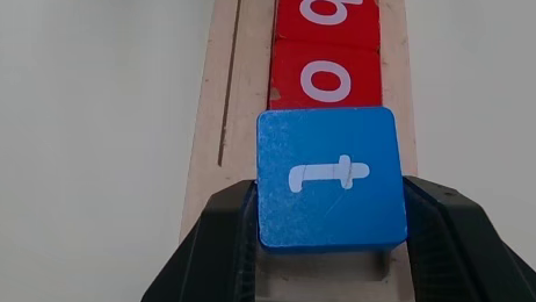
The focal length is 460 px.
The blue block near (328,162) measures 3.0 centimetres across.
In this image, the depth of the blue block near (328,162) is roughly 9.7 centimetres.
